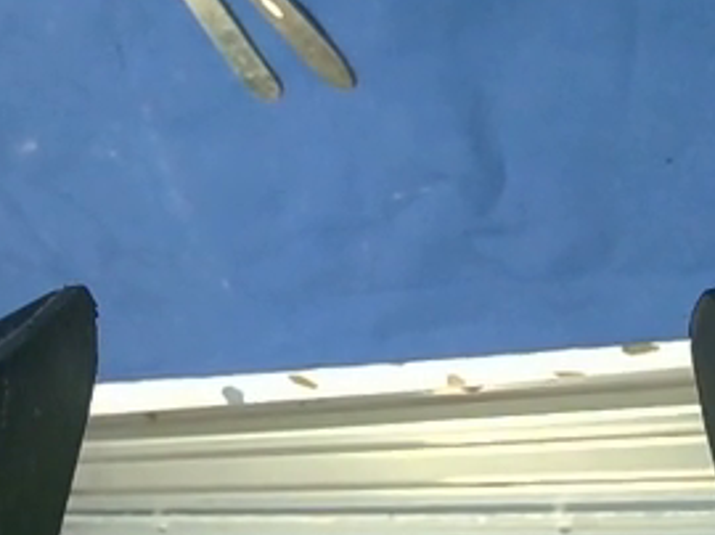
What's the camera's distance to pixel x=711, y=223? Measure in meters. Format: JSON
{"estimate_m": 0.305}
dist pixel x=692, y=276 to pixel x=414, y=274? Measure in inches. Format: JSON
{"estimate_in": 3.7}
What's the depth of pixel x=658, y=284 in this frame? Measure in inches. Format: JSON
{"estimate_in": 13.0}
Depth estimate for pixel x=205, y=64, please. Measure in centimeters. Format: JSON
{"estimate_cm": 31.8}
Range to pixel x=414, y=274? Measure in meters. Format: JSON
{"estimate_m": 0.365}
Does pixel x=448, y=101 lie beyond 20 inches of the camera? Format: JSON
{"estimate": false}
